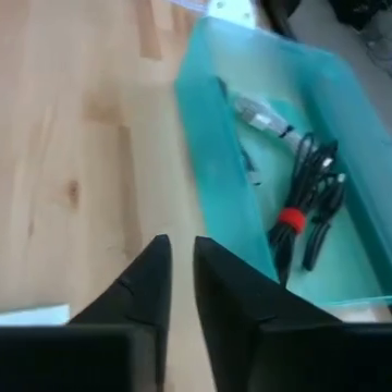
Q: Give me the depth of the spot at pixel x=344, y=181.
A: Approximately 0.361 m
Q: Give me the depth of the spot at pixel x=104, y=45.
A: Approximately 0.335 m
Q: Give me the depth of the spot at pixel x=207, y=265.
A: Approximately 0.089 m
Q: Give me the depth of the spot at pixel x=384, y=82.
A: Approximately 2.851 m
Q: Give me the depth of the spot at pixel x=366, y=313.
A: Approximately 0.314 m
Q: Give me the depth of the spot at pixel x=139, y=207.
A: Approximately 0.264 m
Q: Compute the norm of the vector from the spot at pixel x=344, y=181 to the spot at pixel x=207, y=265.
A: Approximately 0.308 m
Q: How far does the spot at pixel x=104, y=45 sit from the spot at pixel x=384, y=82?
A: Approximately 3.016 m
